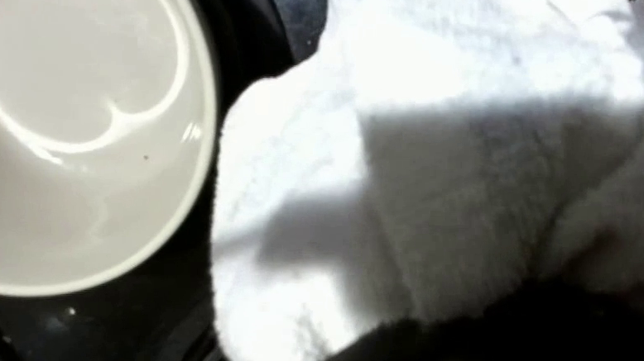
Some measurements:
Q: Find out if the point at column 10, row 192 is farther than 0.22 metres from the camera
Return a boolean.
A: True
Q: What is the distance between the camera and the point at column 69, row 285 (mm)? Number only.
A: 244
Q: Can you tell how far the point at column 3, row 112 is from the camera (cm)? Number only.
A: 30.4
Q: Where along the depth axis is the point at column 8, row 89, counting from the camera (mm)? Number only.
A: 302
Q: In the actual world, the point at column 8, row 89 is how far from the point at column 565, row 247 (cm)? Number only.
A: 27.0
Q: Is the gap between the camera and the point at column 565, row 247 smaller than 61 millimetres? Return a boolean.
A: False
